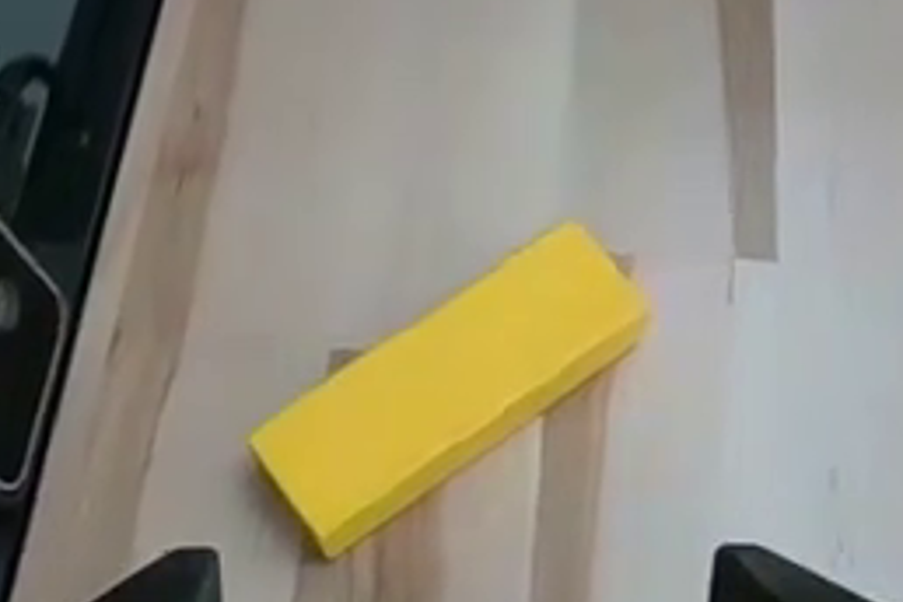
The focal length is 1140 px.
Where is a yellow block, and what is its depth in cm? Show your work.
Position in the image: (446, 390)
Opposite edges: (283, 501), (618, 265)
Apparent size = √((618 − 283)² + (501 − 265)²) = 410 px
Physical size ≈ 7.6 cm
Distance = focal length × physical size / apparent size = 1140 × 7.6 / 410 = 21.1 cm
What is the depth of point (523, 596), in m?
0.204
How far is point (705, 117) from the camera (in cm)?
24.1
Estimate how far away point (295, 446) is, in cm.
20.5
